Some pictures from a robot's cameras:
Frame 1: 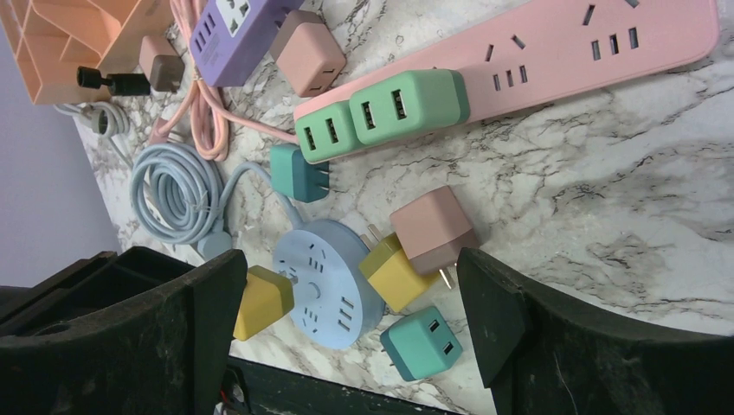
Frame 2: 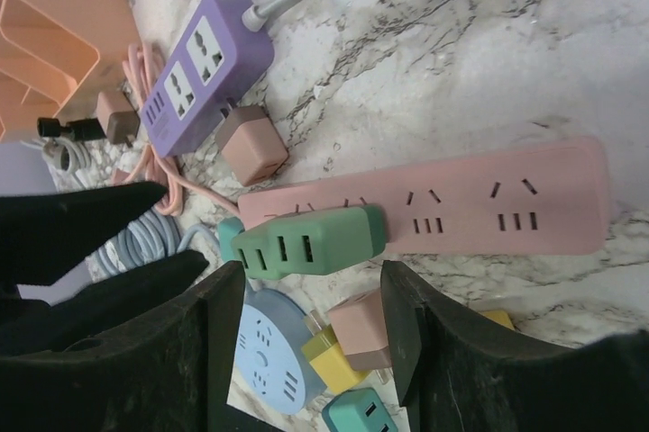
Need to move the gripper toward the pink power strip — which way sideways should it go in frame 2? right
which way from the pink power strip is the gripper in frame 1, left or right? left
